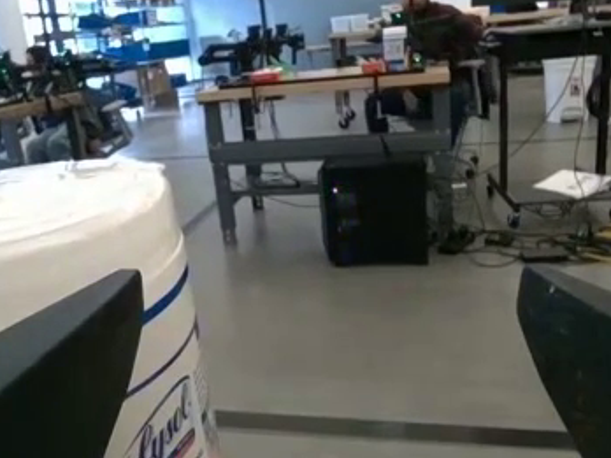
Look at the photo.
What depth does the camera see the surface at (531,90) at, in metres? 5.23m.
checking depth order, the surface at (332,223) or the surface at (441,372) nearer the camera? The surface at (441,372).
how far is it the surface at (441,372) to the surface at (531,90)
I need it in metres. 4.31m.
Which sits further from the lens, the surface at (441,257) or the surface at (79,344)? The surface at (441,257).
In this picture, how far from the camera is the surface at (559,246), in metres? 2.35m.
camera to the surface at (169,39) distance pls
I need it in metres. 4.55m.
